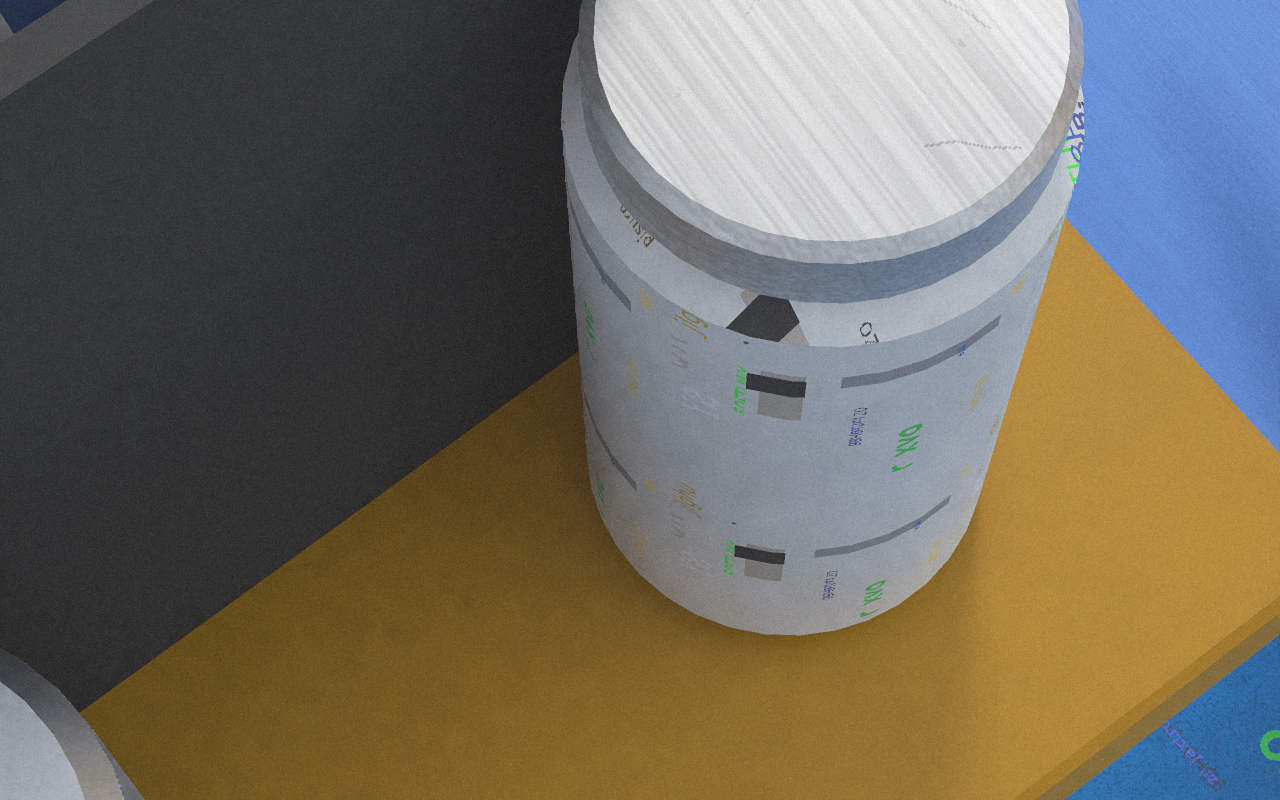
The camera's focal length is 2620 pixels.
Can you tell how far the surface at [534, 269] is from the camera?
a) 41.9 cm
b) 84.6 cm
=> a
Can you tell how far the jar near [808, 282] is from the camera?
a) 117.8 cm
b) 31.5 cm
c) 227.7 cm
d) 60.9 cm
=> b
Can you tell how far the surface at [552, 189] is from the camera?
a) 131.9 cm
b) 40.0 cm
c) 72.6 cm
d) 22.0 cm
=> b
